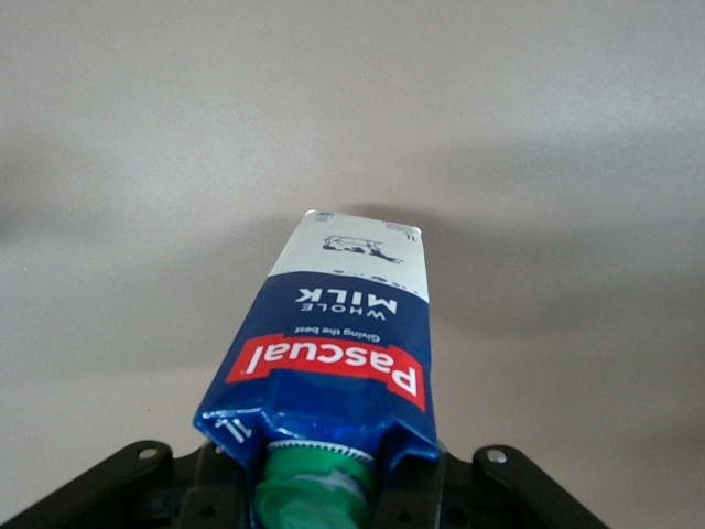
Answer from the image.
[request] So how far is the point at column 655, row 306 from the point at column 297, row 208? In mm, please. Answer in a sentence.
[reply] The straight-line distance between the point at column 655, row 306 and the point at column 297, row 208 is 303 mm.
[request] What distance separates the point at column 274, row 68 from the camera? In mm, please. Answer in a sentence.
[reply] In this image, the depth of the point at column 274, row 68 is roughly 313 mm.
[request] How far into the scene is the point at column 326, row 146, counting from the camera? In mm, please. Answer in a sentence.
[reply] The photo places the point at column 326, row 146 at a depth of 325 mm.
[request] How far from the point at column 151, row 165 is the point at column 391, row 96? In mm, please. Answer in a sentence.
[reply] As the crow flies, the point at column 391, row 96 to the point at column 151, row 165 is 193 mm.
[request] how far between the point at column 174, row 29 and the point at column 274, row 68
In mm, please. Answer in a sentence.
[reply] The distance separating the point at column 174, row 29 and the point at column 274, row 68 is roughly 78 mm.
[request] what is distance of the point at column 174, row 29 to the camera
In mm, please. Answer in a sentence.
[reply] Measured from the camera, the point at column 174, row 29 is 309 mm away.
